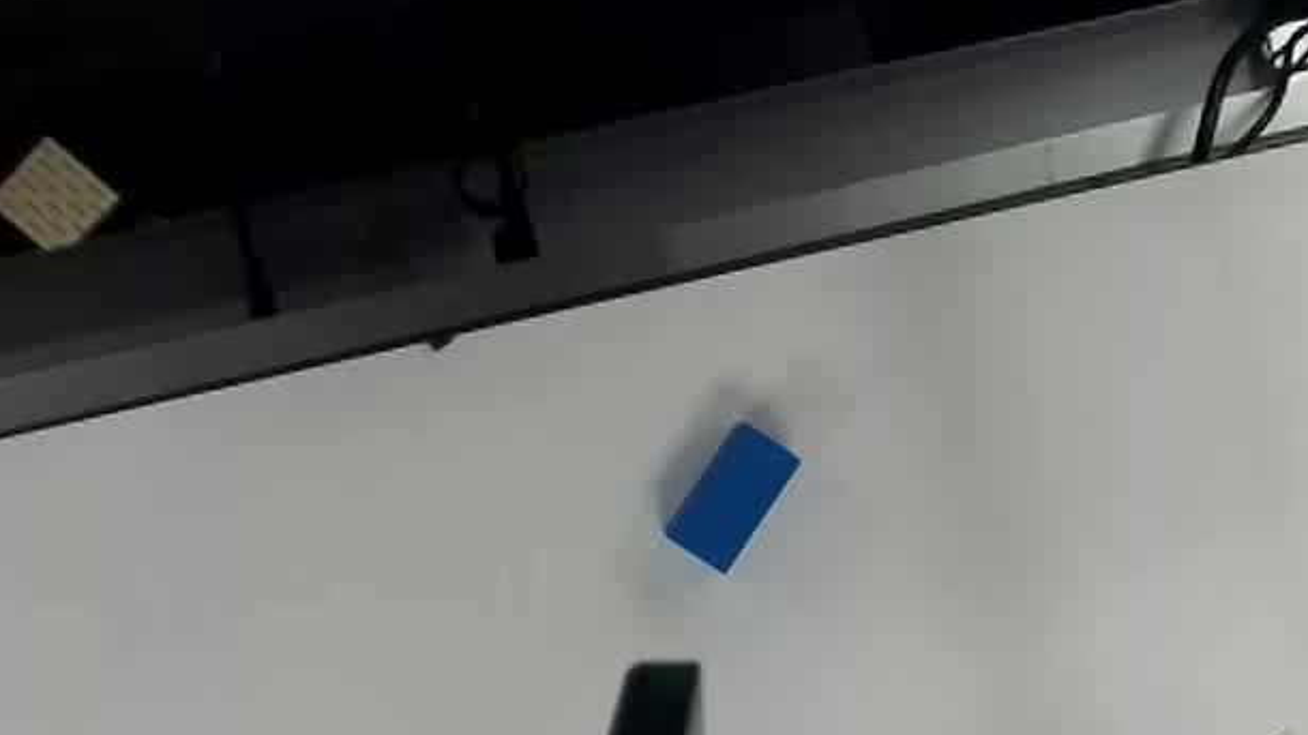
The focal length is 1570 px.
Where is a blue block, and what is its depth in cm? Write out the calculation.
Location: (730, 500)
Edge pixels: (695, 553), (770, 438)
Size in pixels = sqrt((770 - 695)^2 + (553 - 438)^2) = 137 px
True size ≈ 6.0 cm
Distance = focal length * true size / size in pixels = 1570 * 6.0 / 137 = 68.8 cm
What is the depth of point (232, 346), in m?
0.785
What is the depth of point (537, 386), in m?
0.683
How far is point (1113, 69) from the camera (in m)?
1.011
